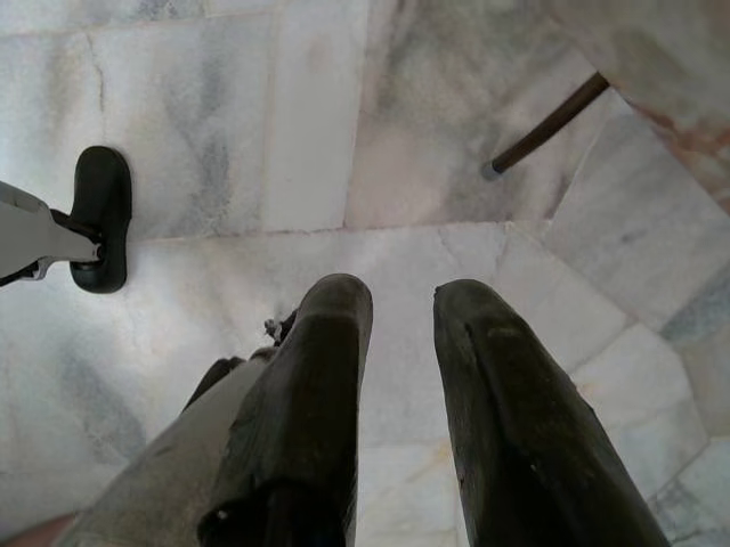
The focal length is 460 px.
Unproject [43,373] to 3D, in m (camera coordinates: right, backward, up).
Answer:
(-0.453, -0.652, -0.146)

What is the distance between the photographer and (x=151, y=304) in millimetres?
641

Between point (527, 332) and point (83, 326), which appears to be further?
point (83, 326)

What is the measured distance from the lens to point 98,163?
58.6 centimetres

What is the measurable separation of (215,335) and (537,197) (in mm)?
496

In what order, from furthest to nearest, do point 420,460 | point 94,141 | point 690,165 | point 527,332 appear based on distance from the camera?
point 420,460 > point 94,141 > point 690,165 > point 527,332

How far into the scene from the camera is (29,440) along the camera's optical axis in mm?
667

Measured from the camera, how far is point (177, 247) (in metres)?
0.631

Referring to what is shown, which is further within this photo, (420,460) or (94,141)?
(420,460)

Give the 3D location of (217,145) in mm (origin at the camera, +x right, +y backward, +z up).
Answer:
(-194, -613, 168)

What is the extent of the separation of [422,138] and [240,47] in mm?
268

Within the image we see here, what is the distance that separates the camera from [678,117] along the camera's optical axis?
37.4 centimetres

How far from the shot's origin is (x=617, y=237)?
2.189 ft

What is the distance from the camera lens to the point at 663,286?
68.4 centimetres

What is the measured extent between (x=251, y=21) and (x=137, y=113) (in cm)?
19.2

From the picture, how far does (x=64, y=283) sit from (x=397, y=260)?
461 mm

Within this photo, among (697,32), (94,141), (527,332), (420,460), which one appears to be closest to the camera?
(527,332)

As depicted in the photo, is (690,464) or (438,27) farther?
(690,464)

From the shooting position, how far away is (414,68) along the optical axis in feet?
2.011

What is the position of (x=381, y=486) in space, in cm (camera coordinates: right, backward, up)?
(2.9, -70.8, -33.2)

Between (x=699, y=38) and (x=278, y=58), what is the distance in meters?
0.465

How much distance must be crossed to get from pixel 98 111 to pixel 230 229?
0.746ft

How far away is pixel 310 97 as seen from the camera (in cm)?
61.1
